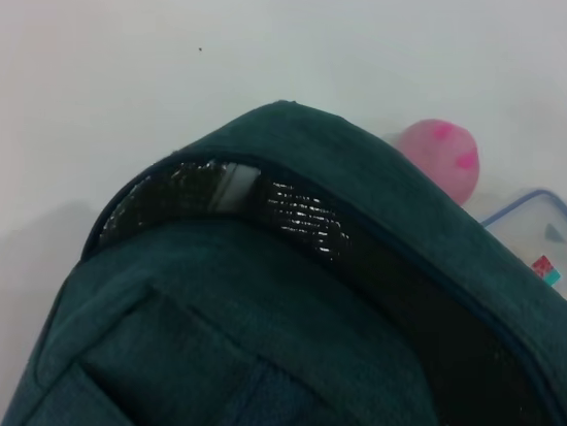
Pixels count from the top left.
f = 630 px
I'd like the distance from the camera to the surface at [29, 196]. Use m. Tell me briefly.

Along the camera's viewing axis, the surface at [29, 196] is 0.328 m out.

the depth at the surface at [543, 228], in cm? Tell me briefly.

From the lens, the surface at [543, 228] is about 47.8 cm away.

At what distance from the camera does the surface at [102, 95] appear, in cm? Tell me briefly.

Relative to the camera, the surface at [102, 95] sits at a depth of 37.6 cm.

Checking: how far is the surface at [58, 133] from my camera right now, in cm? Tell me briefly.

The camera is separated from the surface at [58, 133] by 35.2 cm.

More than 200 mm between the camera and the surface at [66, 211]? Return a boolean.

True

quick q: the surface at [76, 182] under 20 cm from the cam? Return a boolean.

False

